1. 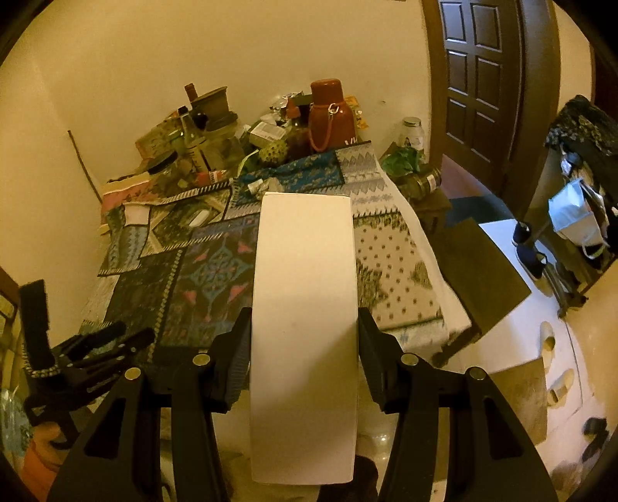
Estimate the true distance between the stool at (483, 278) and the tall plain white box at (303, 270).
0.654 metres
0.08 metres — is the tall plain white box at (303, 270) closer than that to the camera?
No
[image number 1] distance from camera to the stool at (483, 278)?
0.528 metres
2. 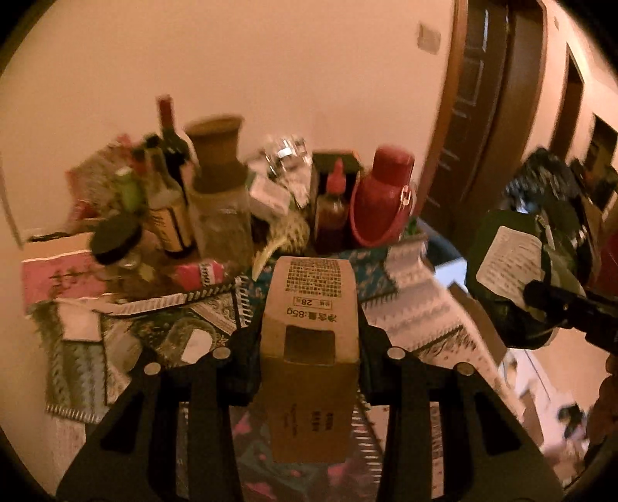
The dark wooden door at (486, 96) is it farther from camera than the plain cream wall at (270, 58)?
Yes
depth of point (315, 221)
0.414 metres
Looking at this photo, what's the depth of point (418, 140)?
0.642 metres
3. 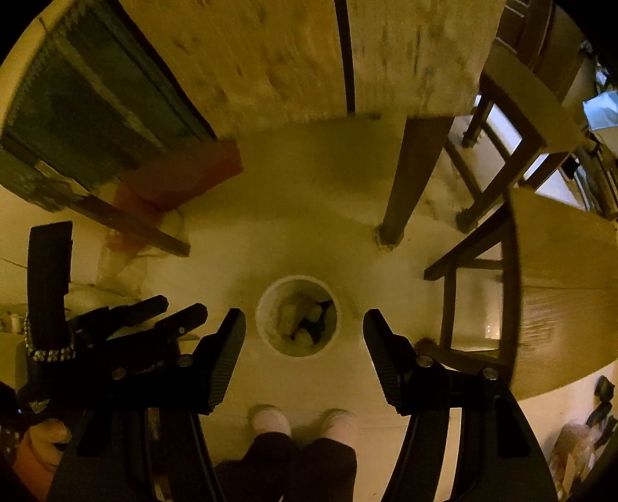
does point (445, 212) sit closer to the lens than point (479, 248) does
No
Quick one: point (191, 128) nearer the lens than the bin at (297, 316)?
Yes
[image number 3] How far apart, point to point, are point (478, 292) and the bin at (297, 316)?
0.528 metres
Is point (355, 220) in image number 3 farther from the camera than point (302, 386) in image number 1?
Yes
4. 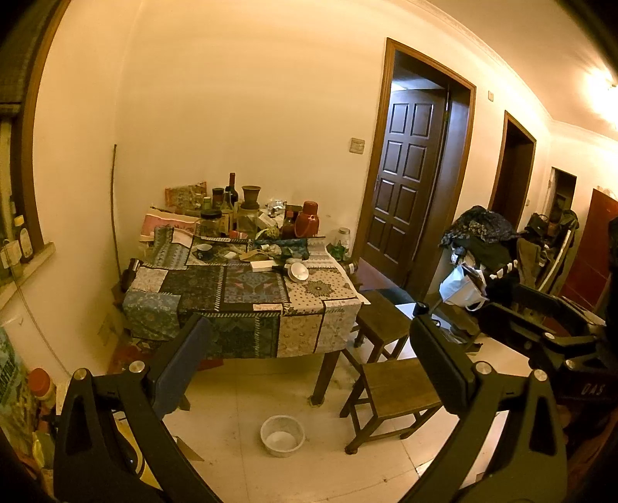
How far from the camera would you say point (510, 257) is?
1.303 metres
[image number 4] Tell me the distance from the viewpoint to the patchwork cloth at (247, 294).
0.688 metres
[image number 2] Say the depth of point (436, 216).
1.615 metres
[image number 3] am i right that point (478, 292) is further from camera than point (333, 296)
Yes
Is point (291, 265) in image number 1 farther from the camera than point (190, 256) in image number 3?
No
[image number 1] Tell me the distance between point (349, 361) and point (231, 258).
0.329 metres
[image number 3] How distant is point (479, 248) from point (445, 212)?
0.357 metres
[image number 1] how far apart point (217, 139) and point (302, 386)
0.553 metres
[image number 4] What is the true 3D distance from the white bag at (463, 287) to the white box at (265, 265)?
1.291 metres
